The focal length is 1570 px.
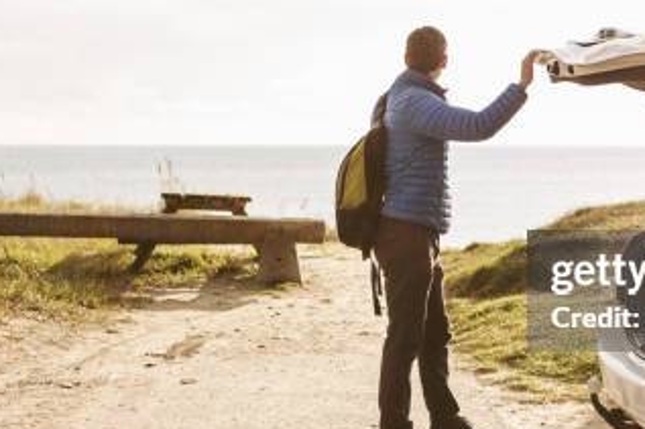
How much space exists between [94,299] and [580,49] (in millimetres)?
9183

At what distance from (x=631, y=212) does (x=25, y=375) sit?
10.2 metres

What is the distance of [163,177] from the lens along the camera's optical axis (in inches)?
1017

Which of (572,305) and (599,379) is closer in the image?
(599,379)

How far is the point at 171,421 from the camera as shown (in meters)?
9.37

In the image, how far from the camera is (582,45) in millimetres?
7058

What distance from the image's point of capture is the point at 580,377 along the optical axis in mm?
10709

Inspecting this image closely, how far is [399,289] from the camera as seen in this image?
8.31 m

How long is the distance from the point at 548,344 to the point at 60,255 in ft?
25.5

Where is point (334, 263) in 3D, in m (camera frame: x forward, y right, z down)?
(20.25, 0.16, 0.63)

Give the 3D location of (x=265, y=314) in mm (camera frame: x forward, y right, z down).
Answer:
(15202, -546, 959)

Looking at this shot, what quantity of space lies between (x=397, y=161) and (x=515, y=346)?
4.21 meters

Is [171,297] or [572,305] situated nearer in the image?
[572,305]

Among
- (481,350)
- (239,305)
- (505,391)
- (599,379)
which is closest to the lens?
(599,379)

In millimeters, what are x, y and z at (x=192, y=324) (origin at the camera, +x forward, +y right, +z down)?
(14490, -1189, 1004)

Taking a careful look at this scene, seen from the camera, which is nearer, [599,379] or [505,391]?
[599,379]

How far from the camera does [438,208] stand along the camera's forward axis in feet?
27.3

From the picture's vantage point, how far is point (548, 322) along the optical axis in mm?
13230

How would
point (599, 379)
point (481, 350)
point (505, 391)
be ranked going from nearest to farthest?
point (599, 379), point (505, 391), point (481, 350)

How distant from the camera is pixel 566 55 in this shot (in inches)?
276

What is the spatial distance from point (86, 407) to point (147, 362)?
204 centimetres

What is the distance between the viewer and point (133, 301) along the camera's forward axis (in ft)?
53.0

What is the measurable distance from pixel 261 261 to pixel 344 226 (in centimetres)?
933
